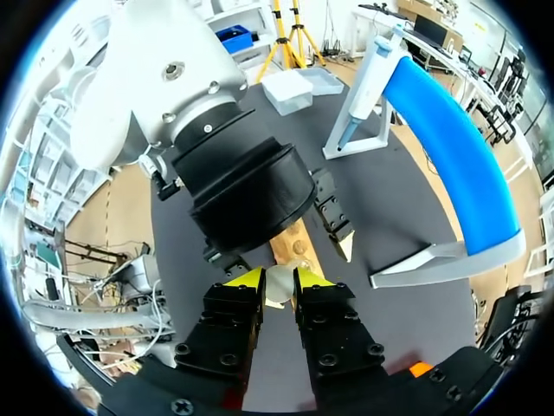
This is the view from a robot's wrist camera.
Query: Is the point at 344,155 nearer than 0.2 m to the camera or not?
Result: no
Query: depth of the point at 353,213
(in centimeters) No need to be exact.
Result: 34
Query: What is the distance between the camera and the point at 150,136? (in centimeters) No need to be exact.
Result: 10
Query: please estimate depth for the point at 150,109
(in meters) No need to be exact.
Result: 0.09
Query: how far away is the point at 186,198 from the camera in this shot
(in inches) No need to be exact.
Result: 16
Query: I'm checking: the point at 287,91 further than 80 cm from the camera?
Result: no
